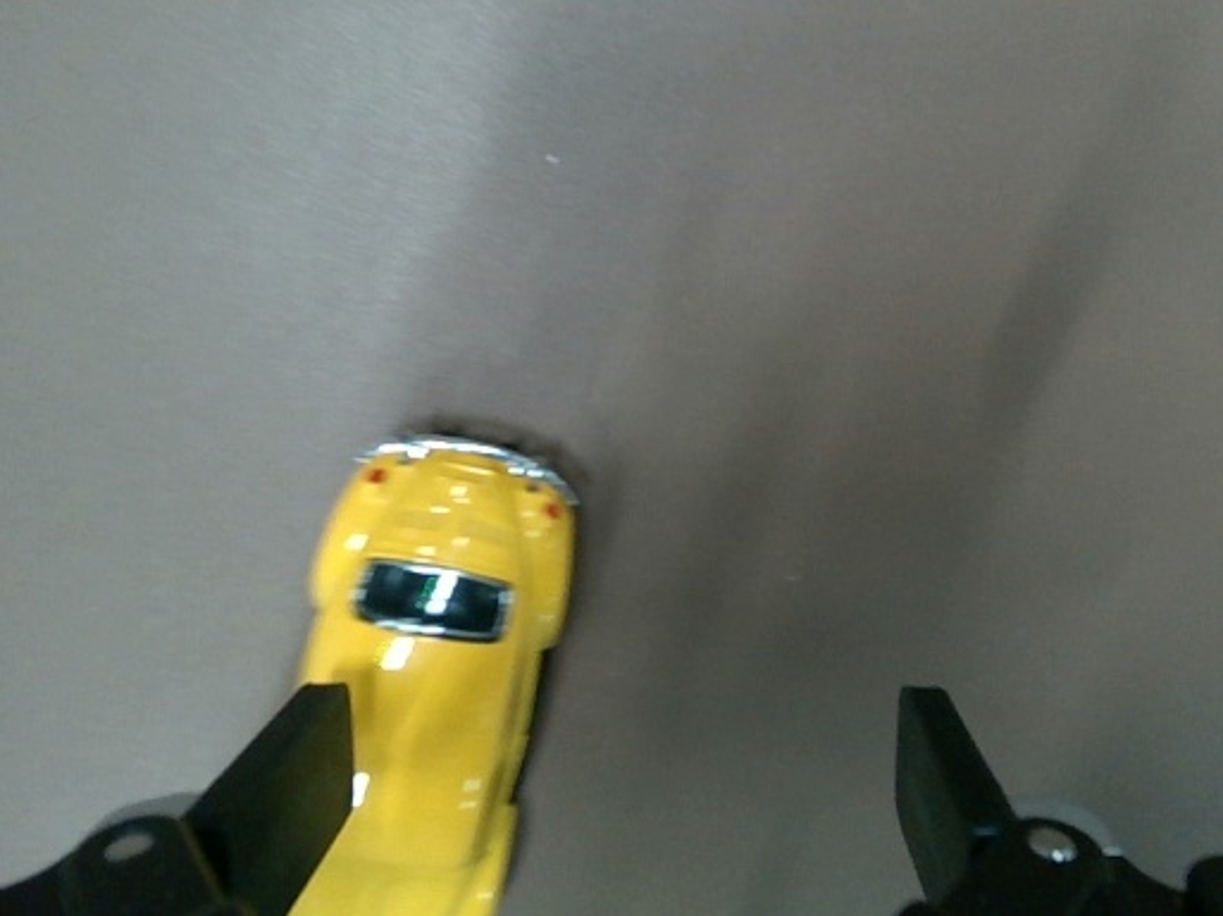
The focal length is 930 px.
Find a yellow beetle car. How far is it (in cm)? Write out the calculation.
Location: (444, 564)
Opposite edges: (304, 670), (534, 693)
Size in pixels = √((534 − 304)² + (693 − 670)²) = 231 px
Physical size ≈ 4.1 cm
Distance from the camera = focal length × physical size ÷ size in pixels = 930 × 4.1 ÷ 231 = 16.5 cm
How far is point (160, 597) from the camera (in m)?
0.184
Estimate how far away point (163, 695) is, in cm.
18.7
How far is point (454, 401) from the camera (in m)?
0.183
